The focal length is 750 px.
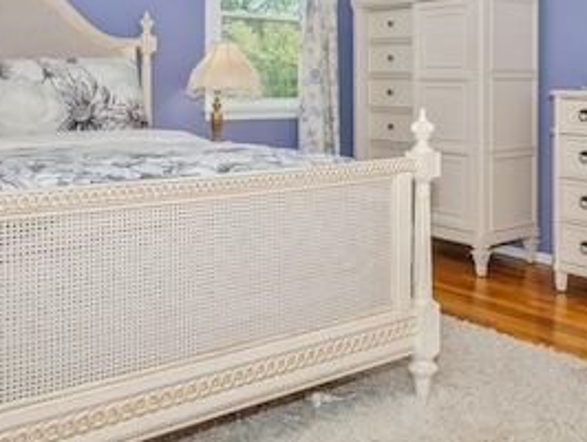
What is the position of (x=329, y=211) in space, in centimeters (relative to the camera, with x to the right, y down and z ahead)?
(11, -4, 233)

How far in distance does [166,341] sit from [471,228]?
255 centimetres

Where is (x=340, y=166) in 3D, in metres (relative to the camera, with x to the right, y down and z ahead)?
(0.15, -0.17, 2.34)

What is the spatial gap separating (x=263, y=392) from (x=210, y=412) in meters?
0.17

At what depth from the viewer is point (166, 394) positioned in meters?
2.04

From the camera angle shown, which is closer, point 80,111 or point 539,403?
point 539,403

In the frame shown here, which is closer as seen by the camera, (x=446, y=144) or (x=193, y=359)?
(x=193, y=359)

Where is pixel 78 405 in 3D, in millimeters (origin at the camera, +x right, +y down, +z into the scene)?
(-504, 422, 1887)

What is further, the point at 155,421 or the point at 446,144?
the point at 446,144

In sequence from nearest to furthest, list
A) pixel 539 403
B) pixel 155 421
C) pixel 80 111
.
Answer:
pixel 155 421 < pixel 539 403 < pixel 80 111

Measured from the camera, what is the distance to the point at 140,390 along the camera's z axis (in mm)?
1986

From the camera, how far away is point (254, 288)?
86.1 inches

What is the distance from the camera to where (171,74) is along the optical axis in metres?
4.33

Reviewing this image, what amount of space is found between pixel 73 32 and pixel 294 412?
2.35m

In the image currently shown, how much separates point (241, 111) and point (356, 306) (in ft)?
8.04

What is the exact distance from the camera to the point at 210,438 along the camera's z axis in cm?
232

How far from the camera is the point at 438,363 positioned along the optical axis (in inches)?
111

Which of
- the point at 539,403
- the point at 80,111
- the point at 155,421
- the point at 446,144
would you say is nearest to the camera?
the point at 155,421

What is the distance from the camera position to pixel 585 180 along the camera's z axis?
367cm

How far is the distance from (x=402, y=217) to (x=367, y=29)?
259cm

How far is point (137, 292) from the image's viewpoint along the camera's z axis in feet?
6.44

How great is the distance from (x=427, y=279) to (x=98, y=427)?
3.78 feet

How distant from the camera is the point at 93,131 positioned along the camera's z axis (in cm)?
338
